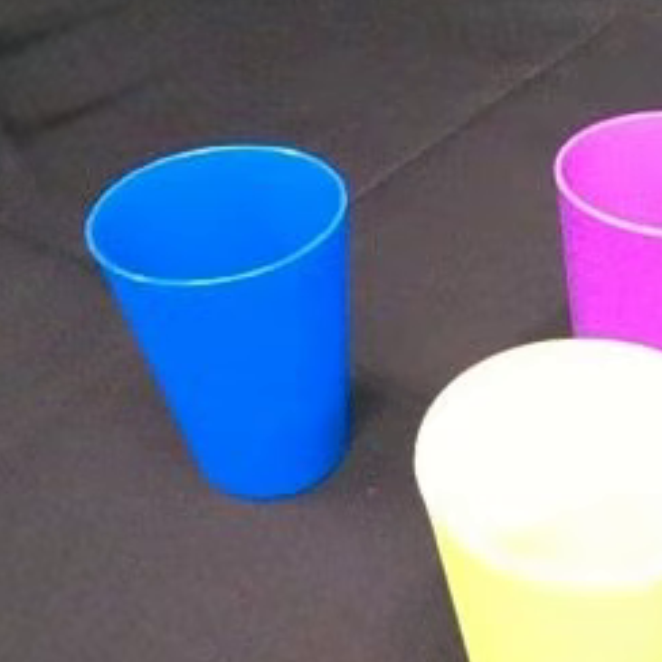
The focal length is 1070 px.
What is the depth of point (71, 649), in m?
0.271
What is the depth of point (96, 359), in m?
0.353
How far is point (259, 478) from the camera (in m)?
0.299
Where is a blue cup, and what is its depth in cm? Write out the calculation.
Pixel: (218, 245)
Opposite edges: (215, 147), (221, 489)
Apparent size = sqrt((221 - 215)^2 + (489 - 147)^2) = 342 px
Physical size: about 9.4 cm
Distance = focal length * physical size / apparent size = 1070 * 9.4 / 342 = 29.4 cm
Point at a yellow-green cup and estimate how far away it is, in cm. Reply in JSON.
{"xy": [587, 470], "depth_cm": 22.8}
